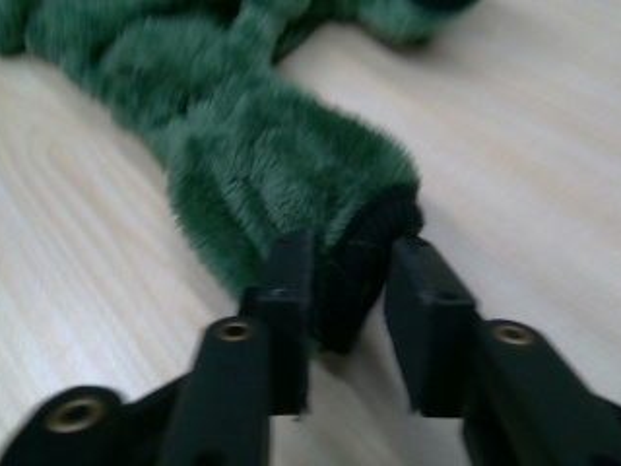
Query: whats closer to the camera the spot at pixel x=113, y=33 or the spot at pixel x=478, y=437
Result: the spot at pixel x=478, y=437
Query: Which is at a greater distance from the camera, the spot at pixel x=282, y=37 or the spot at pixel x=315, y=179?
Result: the spot at pixel x=282, y=37
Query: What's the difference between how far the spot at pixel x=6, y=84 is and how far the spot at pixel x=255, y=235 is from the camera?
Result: 7.7 cm
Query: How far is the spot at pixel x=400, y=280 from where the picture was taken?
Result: 8.5 cm
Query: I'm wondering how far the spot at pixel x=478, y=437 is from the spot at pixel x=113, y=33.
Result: 18.6 cm
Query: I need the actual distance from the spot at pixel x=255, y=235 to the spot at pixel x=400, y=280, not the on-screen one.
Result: 4.3 cm
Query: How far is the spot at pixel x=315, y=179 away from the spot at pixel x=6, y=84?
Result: 17.2 cm
